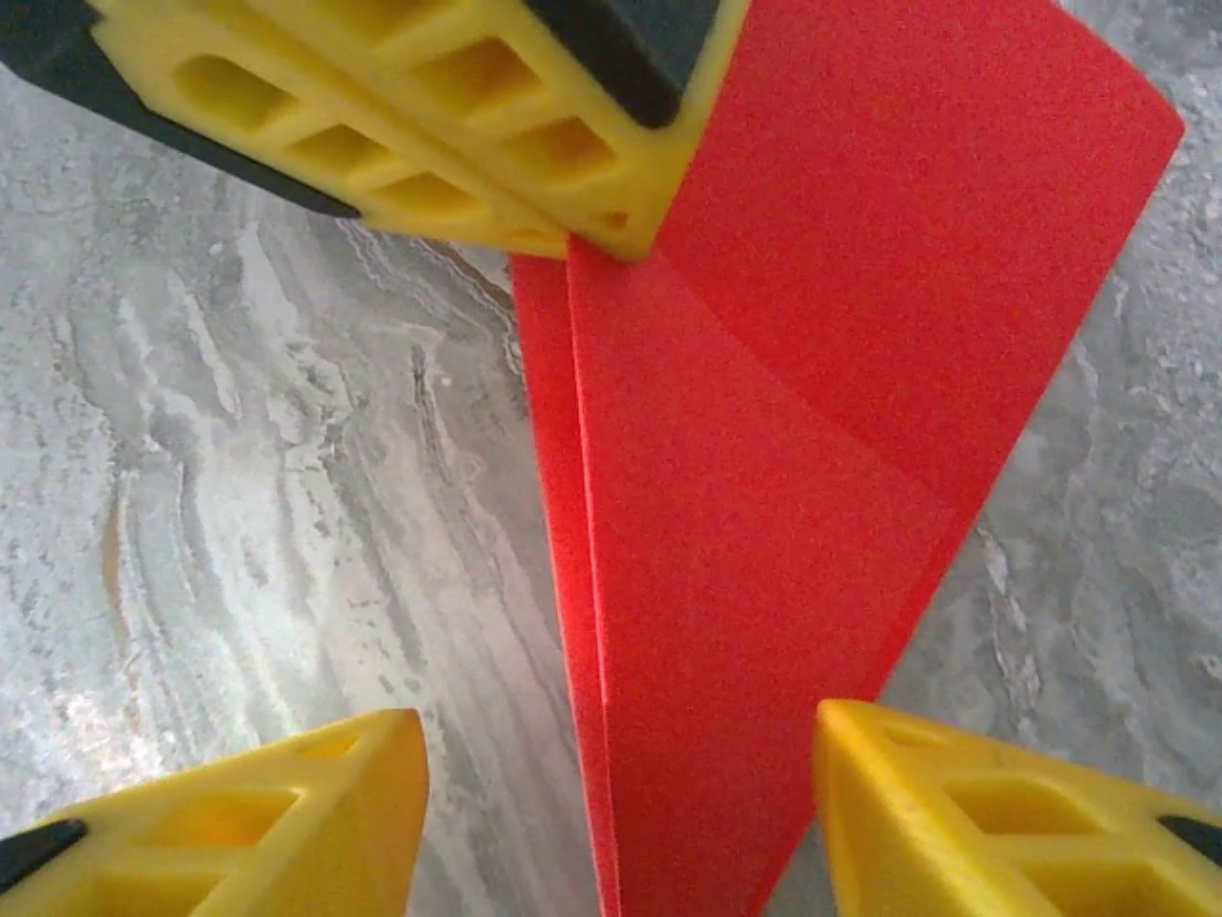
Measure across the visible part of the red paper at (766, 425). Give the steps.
Real size ≈ 8.7 cm
Edges: (515, 289), (964, 533)
Size in pixels = sqrt((964 - 515)^2 + (533 - 289)^2) = 511 px
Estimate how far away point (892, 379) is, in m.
0.119
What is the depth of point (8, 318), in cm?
13.6
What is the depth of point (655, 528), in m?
0.101
